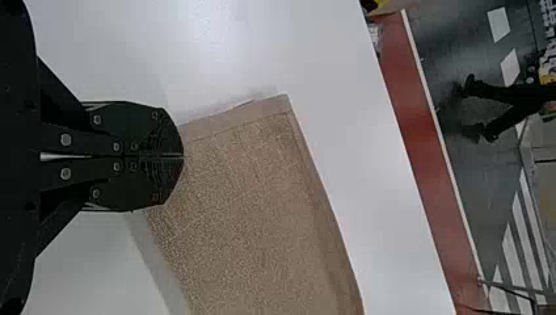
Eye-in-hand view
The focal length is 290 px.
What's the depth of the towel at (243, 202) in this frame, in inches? About 9.8 inches.
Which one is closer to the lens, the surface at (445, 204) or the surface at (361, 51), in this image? The surface at (361, 51).
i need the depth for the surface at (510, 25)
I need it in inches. About 255.9 inches.
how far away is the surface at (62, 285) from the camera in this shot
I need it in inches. About 6.8 inches.
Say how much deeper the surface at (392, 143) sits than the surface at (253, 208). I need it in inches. About 7.5 inches.
